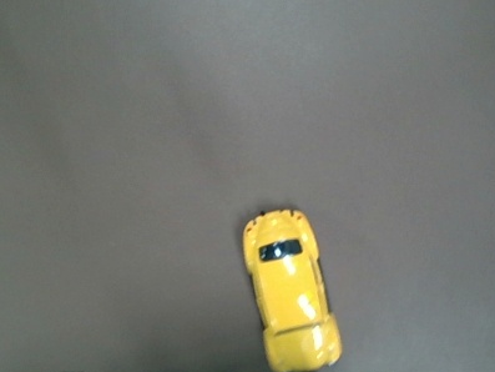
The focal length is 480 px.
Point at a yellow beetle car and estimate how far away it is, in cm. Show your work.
Position in the image: (291, 291)
Endpoints: (271, 211), (309, 371)
Apparent size = sqrt((309 - 271)^2 + (371 - 211)^2) = 164 px
Physical size: about 10.5 cm
Depth = focal length * physical size / apparent size = 480 * 10.5 / 164 = 30.7 cm
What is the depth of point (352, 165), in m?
0.312
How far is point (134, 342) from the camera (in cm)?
32.4
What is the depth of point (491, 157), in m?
0.311
